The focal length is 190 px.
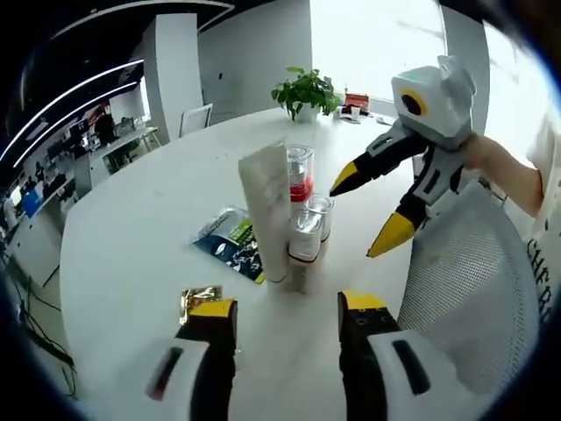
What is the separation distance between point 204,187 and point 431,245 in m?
0.514

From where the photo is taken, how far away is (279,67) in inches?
80.60

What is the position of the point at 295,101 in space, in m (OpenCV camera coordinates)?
(0.062, -0.582, 0.869)

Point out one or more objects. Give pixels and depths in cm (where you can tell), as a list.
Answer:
- gold sachet (200,297): 22.0 cm
- white round table (131,228): 33.0 cm
- red band (300,190)
- green-blue sachet (230,245): 29.3 cm
- potted plant (305,88): 80.7 cm
- tall white tube (267,215): 14.3 cm

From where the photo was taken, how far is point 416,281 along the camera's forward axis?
210 millimetres

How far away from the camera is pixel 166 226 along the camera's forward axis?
0.335 meters

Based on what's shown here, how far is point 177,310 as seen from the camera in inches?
7.86

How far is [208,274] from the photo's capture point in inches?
9.90

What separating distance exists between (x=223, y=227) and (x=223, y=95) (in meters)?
3.268

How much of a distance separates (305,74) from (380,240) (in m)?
1.056

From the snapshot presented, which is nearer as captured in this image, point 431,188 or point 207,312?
point 207,312

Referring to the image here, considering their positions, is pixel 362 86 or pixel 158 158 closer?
pixel 158 158

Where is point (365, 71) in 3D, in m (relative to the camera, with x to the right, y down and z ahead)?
(0.996, -1.688, 1.619)

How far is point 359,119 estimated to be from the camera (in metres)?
1.135

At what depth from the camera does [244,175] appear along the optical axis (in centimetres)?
11.5

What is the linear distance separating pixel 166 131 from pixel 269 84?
1643 millimetres

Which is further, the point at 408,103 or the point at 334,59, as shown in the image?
the point at 334,59

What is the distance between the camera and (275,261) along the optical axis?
184mm
